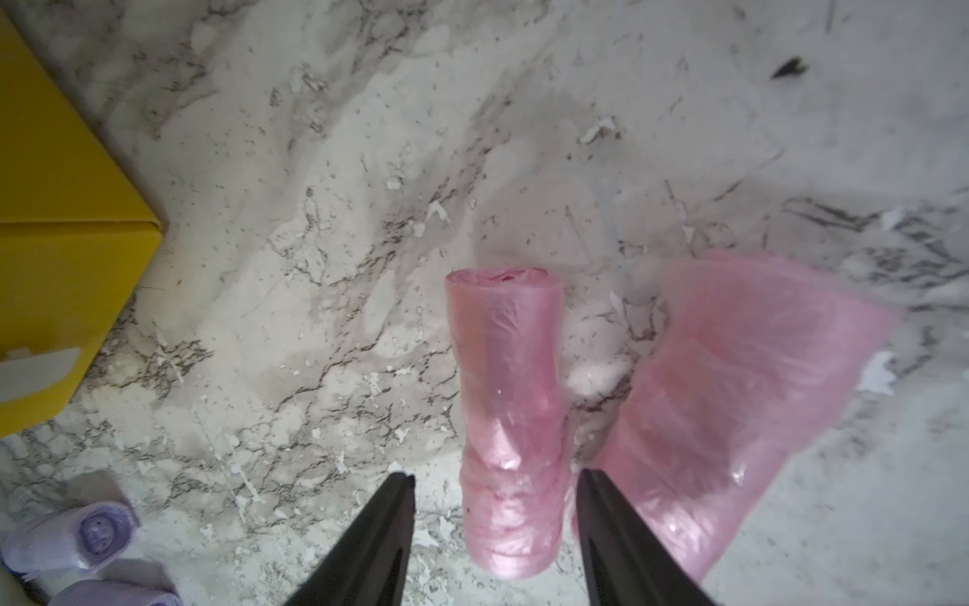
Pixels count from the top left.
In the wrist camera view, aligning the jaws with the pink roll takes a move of 0.6 cm right and 1.2 cm up.
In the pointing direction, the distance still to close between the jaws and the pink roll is 1.9 cm.
